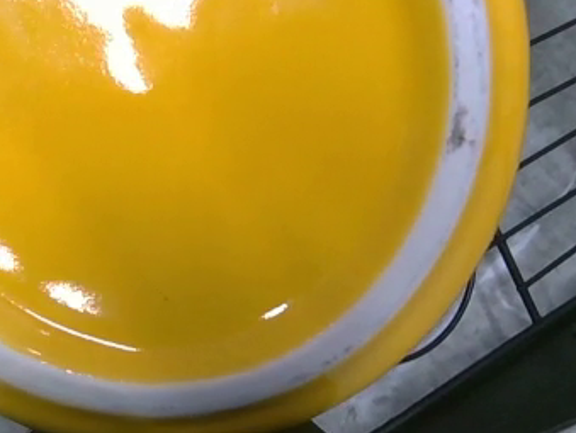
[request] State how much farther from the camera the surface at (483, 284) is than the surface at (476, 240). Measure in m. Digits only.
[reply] 0.172
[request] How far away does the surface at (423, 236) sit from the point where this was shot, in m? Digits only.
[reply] 0.079
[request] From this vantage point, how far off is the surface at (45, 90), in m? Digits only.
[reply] 0.075
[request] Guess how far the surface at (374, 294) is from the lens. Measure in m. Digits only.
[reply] 0.078
